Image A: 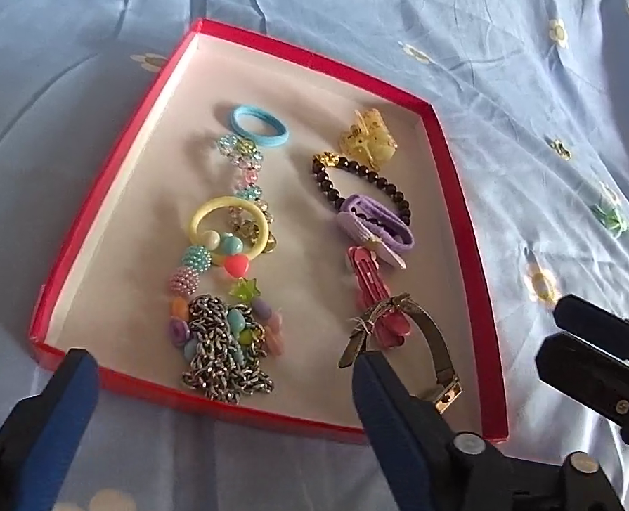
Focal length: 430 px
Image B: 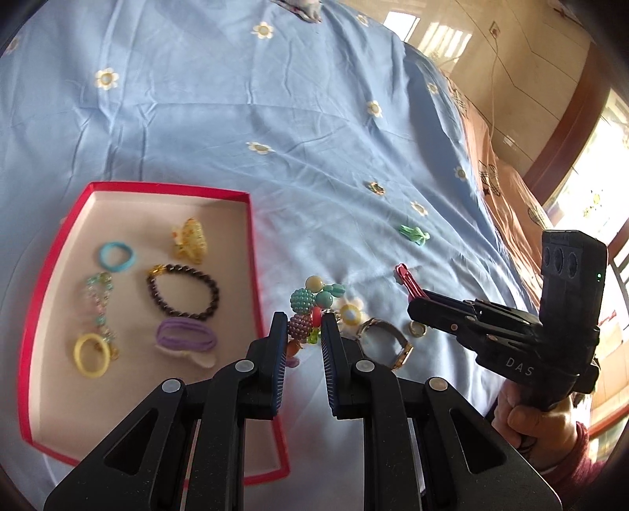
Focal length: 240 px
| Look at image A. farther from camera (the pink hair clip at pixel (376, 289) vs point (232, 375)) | pink hair clip at pixel (376, 289) |
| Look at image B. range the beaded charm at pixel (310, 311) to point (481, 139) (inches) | 50.9 |
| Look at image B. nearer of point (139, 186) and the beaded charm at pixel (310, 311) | beaded charm at pixel (310, 311) |
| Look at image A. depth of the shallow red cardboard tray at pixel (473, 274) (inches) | 9.9 |
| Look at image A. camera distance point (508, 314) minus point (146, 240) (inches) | 2.9 |
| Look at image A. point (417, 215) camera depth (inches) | 11.5 |
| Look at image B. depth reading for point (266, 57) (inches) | 14.4 |
